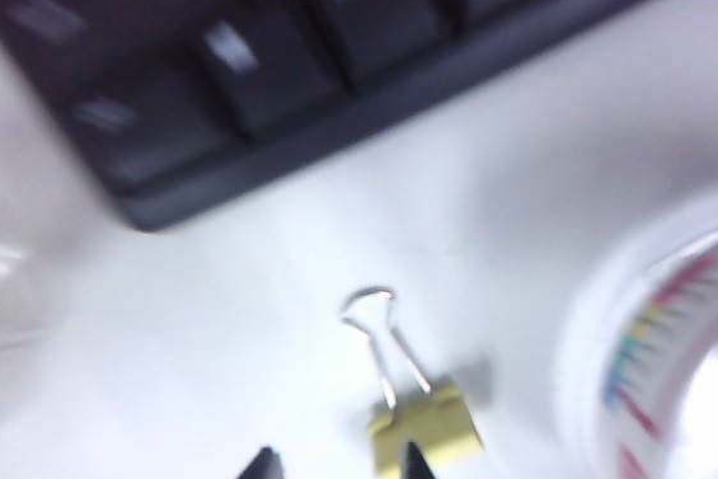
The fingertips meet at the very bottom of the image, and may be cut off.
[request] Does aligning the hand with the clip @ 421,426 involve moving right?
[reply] yes
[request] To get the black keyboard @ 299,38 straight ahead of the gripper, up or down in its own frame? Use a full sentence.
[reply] To aim directly at the black keyboard @ 299,38, the end effector must shift, in its own frame, up.
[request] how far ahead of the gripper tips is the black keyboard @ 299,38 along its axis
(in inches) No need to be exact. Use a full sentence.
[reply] The approach-axis offset between the TCP and the black keyboard @ 299,38 is 2 in.
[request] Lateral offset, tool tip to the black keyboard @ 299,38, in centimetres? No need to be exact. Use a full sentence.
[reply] The off-center distance of the black keyboard @ 299,38 from the gripper centerline is 1 cm to the left.
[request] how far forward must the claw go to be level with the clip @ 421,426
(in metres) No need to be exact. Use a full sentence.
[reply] The approach-axis offset between the TCP and the clip @ 421,426 is 0.04 m.
